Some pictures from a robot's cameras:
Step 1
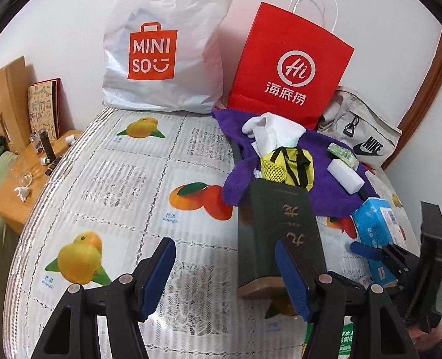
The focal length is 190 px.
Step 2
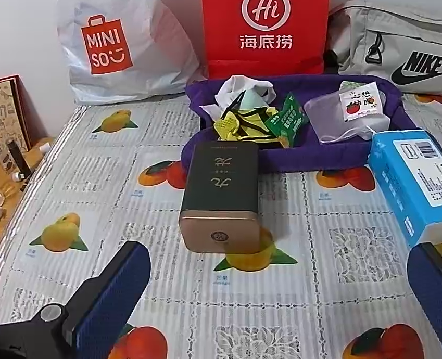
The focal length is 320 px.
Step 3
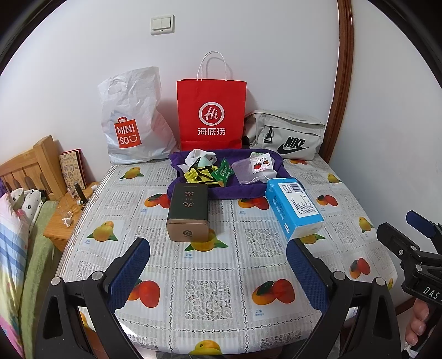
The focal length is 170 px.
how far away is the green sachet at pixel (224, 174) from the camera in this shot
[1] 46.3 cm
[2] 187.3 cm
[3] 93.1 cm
[1] 46.3 cm

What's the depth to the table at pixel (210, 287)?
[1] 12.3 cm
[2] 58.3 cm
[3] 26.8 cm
[3] 26.8 cm

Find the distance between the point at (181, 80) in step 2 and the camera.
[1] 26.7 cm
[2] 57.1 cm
[2] 57.1 cm

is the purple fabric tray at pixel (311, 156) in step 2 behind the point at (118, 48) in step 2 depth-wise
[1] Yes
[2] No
[2] No

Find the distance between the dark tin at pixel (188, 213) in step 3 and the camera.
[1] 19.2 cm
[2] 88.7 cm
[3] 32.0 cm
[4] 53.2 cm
[3] 32.0 cm

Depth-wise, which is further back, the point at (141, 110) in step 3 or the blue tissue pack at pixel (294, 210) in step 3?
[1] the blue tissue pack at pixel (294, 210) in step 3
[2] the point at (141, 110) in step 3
[2] the point at (141, 110) in step 3

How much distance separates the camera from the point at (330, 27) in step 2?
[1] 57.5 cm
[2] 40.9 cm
[1] 57.5 cm

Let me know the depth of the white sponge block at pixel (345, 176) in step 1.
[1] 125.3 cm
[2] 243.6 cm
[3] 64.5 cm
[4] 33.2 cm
[4] 33.2 cm

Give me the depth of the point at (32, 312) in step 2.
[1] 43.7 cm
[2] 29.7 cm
[2] 29.7 cm

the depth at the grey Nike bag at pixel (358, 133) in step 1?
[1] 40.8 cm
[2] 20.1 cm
[1] 40.8 cm

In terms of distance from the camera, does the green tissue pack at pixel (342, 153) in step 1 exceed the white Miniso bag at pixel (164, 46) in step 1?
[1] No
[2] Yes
[2] Yes

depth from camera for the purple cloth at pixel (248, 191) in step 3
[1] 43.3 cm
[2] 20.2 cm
[1] 43.3 cm

